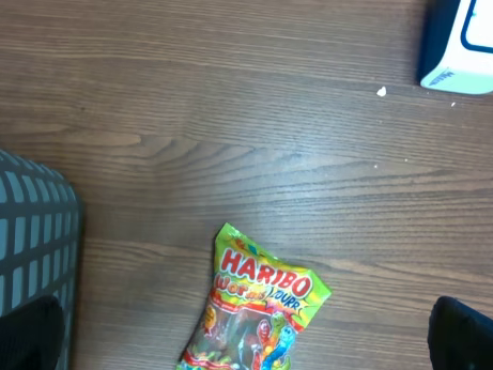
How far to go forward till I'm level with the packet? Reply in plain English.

0.218 m more.

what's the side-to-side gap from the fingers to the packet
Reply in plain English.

Close to 0.029 m to the right.

